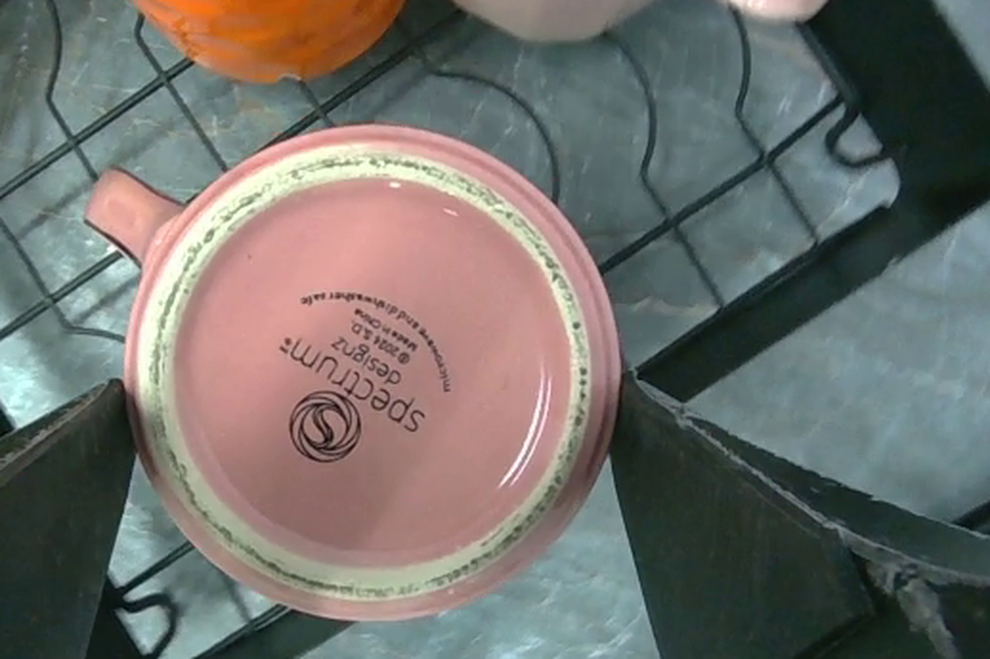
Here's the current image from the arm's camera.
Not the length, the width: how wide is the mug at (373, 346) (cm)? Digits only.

8.1

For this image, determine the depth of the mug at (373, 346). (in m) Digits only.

0.136

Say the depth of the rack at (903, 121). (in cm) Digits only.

23.9

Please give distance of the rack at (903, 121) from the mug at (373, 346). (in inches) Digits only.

7.7

